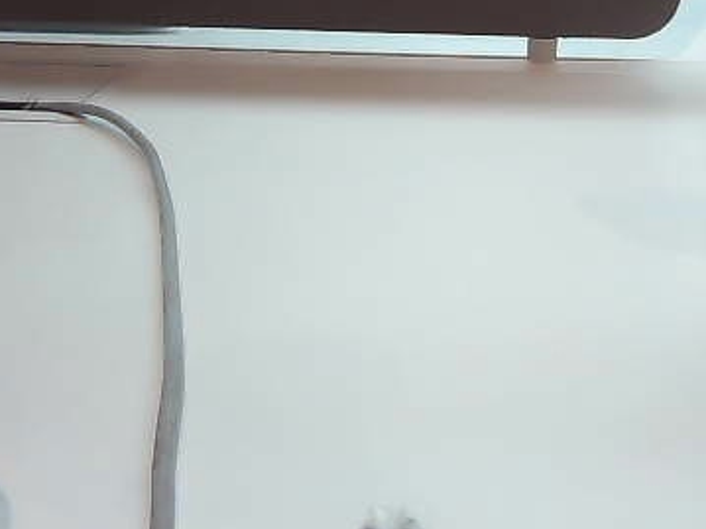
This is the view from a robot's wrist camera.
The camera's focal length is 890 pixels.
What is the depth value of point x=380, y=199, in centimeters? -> 47.5
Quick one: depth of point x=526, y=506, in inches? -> 11.6
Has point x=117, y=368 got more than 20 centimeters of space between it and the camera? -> Yes.
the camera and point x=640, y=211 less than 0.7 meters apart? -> Yes.
